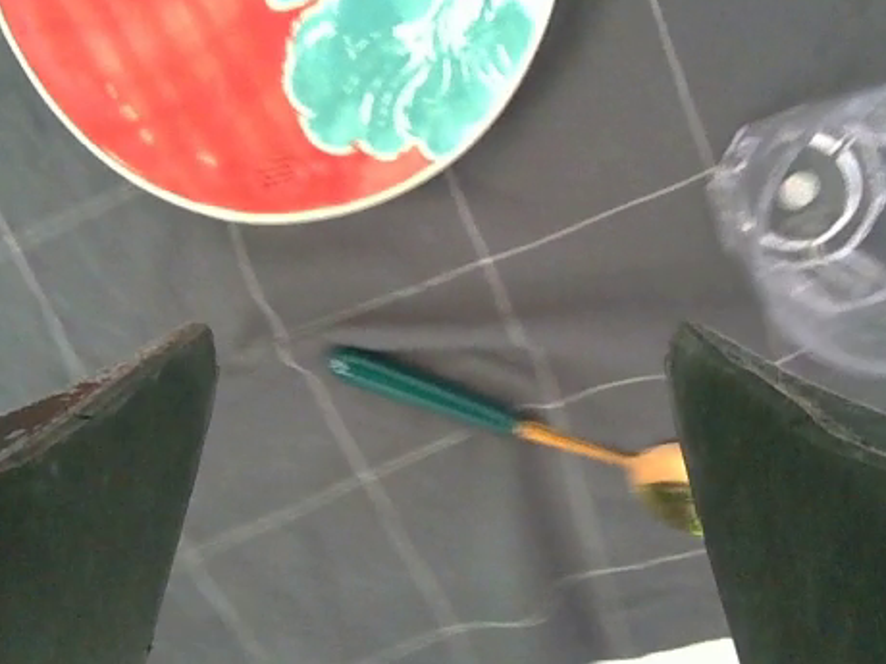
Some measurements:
Query: If the gripper stays perfectly still, does the green handle have to move to the right to line up with it? Return JSON.
Result: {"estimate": true}
Query: do the fingertips overshoot the green handle when the gripper goes 5 centimeters forward? Return JSON.
Result: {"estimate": false}
